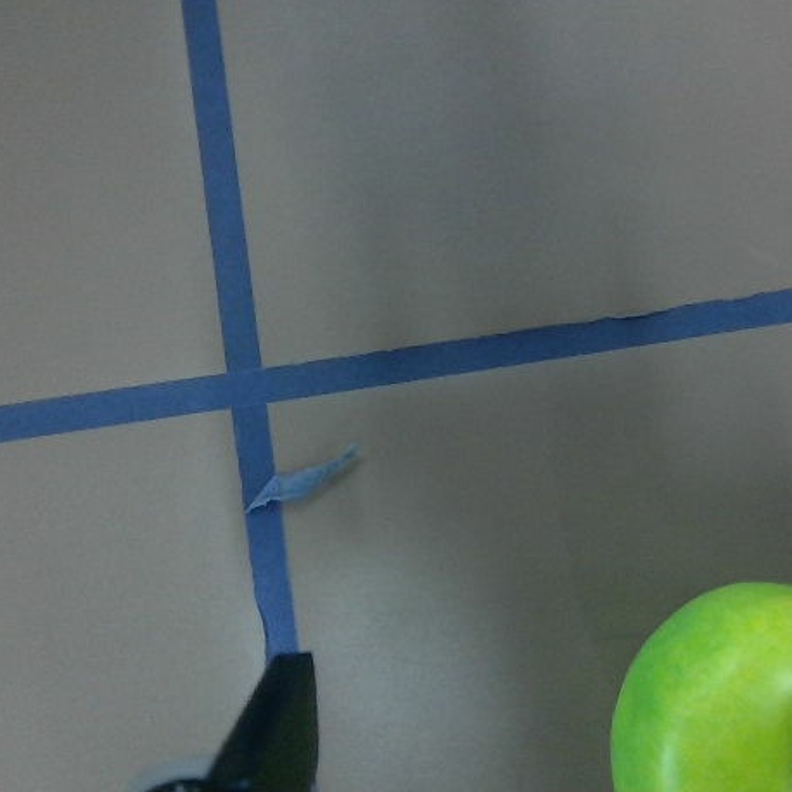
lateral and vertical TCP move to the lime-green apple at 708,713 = Right 34 mm / down 15 mm
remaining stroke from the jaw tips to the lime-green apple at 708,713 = 10 mm
